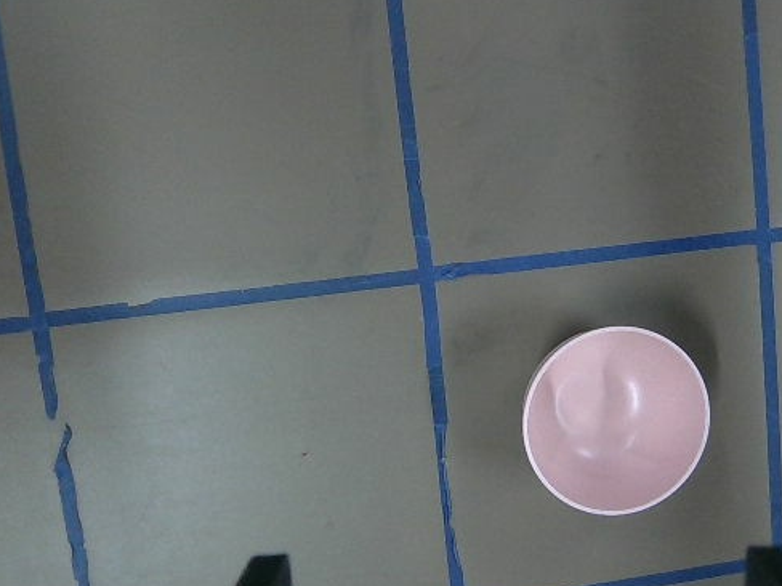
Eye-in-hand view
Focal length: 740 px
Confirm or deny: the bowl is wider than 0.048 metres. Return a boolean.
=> true
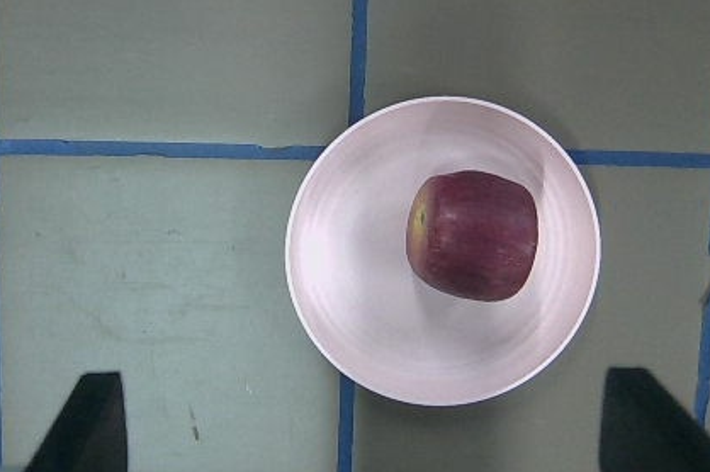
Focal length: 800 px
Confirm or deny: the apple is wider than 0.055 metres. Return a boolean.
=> true
